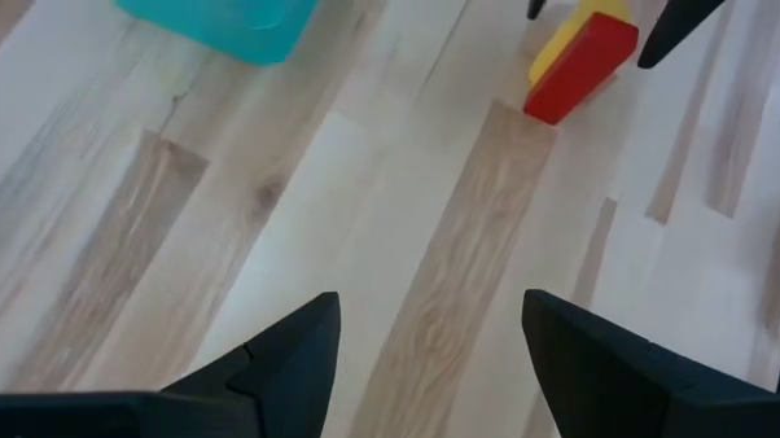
Does the part of the teal tray at <249, 27> fall inside the left half of the frame? Answer: Yes.
Suppose the picture is shown in a mirror. Does the teal tray at <249, 27> then appear on the right? Answer: Yes.
